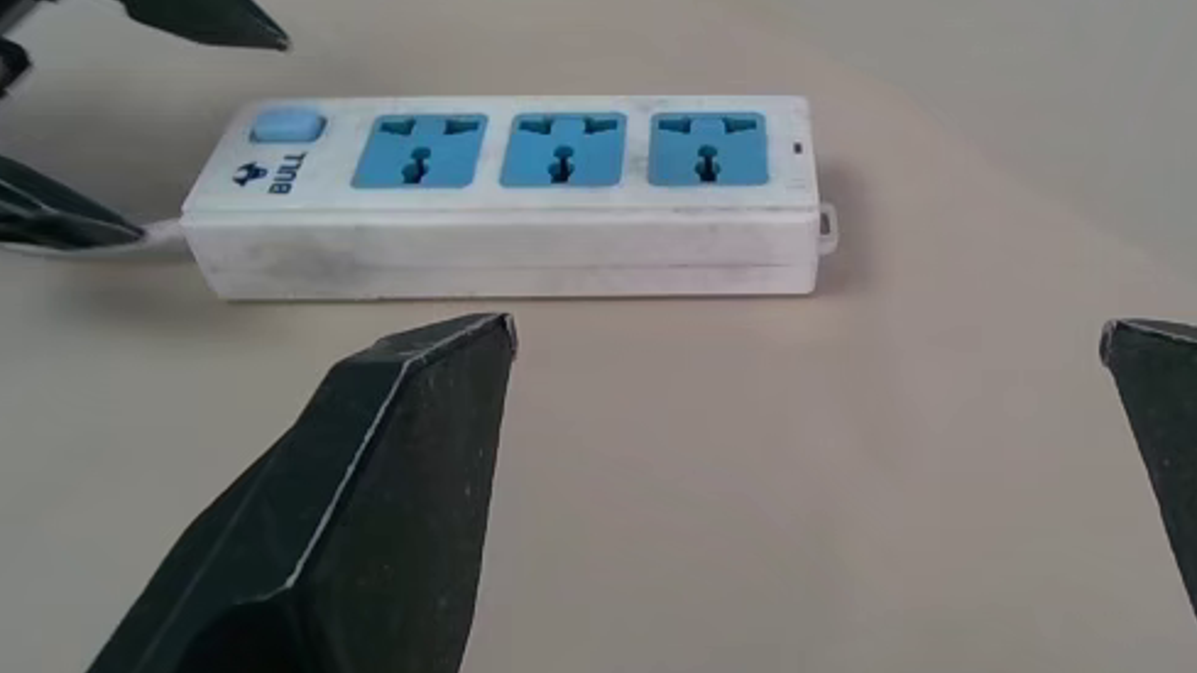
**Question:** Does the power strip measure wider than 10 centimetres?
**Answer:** no

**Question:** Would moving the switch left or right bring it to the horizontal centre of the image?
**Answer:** right

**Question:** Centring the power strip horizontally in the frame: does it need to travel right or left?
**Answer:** right

